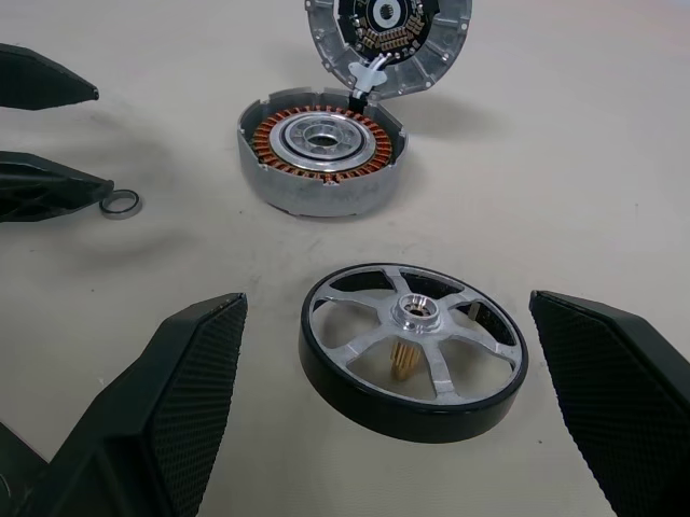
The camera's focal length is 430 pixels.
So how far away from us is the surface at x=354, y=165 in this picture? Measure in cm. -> That's 22.3 centimeters.
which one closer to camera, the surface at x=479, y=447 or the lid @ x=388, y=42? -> The surface at x=479, y=447 is nearer.
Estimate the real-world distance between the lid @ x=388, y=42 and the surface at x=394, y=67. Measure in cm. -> approx 1.4 centimeters
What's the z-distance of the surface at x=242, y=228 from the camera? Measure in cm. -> 21.7 centimeters or so.
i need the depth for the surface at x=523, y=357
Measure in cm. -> Somewhere near 15.1 centimeters.
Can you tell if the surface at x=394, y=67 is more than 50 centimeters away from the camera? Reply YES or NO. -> NO.
